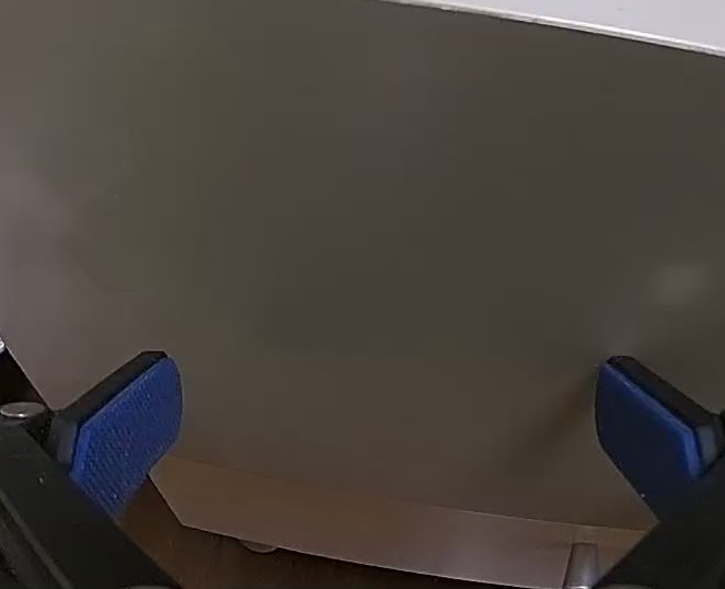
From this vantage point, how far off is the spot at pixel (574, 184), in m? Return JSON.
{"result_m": 0.113}
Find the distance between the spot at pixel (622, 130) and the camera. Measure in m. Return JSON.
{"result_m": 0.104}
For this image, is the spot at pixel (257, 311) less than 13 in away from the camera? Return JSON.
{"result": true}
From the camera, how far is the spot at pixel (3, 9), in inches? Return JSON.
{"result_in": 4.2}
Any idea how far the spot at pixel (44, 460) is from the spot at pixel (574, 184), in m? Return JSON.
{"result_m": 0.079}
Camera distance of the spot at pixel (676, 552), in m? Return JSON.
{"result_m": 0.072}
